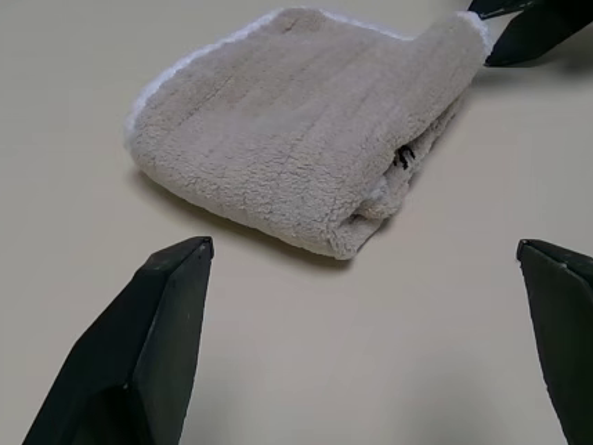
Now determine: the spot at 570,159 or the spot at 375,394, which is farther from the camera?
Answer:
spot at 570,159
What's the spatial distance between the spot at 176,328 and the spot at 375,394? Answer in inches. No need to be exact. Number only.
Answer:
4
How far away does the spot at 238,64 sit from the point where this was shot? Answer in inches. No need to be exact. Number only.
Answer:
11
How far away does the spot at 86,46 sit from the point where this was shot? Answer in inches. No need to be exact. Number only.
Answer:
16
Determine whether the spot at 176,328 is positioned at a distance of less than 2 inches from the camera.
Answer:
no
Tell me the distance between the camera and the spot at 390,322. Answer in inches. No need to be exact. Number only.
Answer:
8
